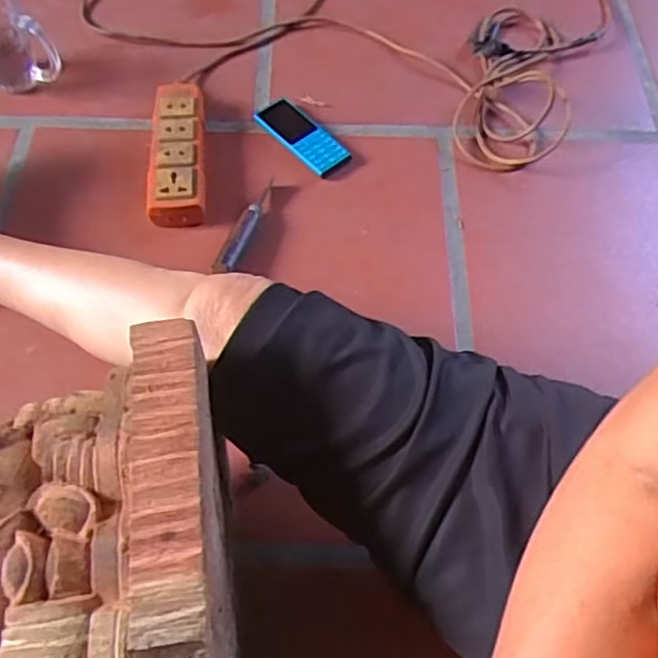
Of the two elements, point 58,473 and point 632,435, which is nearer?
point 632,435

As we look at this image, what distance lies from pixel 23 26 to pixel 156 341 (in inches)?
22.41

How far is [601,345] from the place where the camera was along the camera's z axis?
707 mm

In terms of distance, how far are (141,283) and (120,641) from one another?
310 mm

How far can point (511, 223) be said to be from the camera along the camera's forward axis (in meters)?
0.797

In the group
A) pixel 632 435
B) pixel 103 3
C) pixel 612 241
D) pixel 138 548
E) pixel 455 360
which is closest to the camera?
pixel 632 435

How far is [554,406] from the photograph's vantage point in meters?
0.464

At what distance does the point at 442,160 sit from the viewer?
2.741 ft

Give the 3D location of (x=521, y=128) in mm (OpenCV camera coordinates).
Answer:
(245, -255, 871)

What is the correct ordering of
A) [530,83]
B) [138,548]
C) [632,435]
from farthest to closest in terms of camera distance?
[530,83], [138,548], [632,435]

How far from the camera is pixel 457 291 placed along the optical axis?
743mm

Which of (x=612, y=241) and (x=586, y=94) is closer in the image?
(x=612, y=241)

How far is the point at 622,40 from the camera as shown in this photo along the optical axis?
3.149 ft

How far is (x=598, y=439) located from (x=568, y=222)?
1.653 feet

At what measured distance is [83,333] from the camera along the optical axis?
2.018 feet

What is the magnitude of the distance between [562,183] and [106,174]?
0.546 metres

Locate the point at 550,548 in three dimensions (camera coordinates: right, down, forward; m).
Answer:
(0.106, 0.105, 0.328)

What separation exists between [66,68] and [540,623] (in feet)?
2.839

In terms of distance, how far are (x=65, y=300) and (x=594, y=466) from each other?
47.5 cm

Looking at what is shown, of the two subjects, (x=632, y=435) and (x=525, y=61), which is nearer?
(x=632, y=435)

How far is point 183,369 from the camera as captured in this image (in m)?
0.442

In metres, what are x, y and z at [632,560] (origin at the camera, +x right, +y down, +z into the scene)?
(0.135, 0.103, 0.304)

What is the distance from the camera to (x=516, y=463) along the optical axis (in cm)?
44.5
